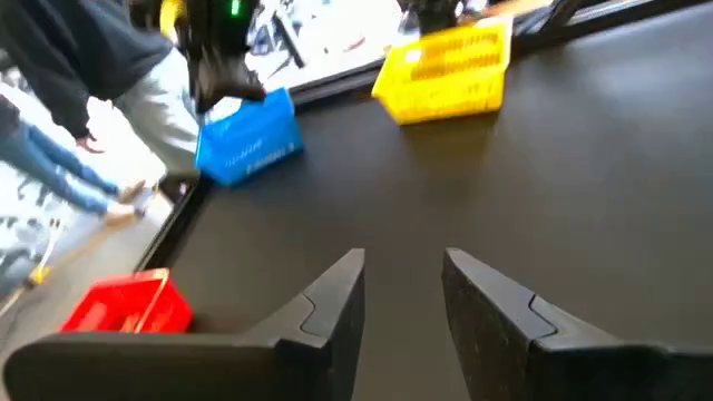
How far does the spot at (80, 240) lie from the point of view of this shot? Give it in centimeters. 261.8 cm
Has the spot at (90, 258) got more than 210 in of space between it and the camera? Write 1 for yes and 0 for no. 0
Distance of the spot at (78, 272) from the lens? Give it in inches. 90.9 in
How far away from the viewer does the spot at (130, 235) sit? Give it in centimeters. 237.2 cm
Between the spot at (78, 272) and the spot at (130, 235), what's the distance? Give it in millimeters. 388 mm
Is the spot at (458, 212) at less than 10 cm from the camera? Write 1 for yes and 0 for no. 0
